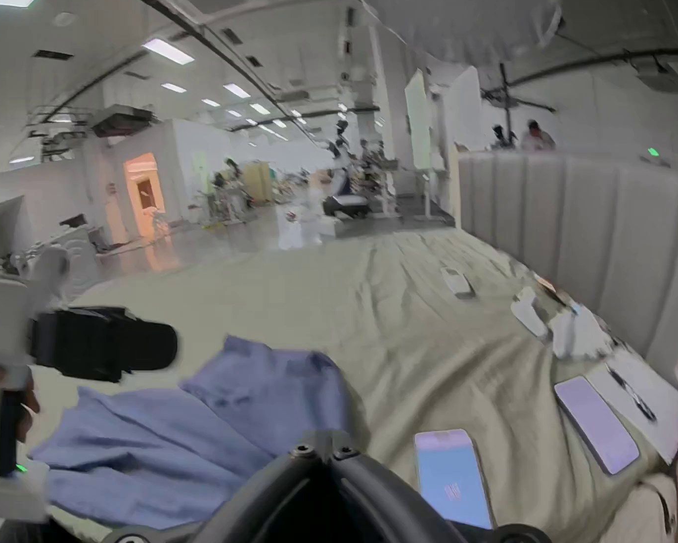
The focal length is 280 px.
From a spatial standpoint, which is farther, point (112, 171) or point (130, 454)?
point (112, 171)

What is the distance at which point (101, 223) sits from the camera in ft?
18.49

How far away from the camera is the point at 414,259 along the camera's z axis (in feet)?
2.88

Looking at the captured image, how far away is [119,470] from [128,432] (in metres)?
0.07

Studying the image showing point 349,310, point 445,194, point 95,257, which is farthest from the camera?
point 445,194

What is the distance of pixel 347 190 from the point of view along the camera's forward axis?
14.252 ft

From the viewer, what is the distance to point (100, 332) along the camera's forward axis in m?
0.15

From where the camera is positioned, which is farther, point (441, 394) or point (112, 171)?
point (112, 171)

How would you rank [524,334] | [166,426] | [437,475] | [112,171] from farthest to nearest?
1. [112,171]
2. [524,334]
3. [166,426]
4. [437,475]

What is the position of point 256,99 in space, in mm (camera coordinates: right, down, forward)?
(-2141, -4759, 6628)

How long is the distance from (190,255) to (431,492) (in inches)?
164.40

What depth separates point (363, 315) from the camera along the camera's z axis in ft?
1.94

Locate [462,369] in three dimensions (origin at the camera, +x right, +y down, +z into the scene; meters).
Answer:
(0.196, 0.149, 0.397)

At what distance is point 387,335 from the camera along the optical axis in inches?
20.10

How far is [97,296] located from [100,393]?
911 mm

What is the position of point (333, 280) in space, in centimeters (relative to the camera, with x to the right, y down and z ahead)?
(-1.6, 2.6, 78.7)

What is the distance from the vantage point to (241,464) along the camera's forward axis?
27.0 cm

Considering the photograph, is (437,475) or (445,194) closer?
(437,475)

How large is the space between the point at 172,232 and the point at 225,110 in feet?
11.93

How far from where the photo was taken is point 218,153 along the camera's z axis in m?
6.89

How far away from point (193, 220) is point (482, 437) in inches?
293.02

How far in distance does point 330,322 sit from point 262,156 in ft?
24.66

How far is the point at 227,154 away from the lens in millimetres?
6954
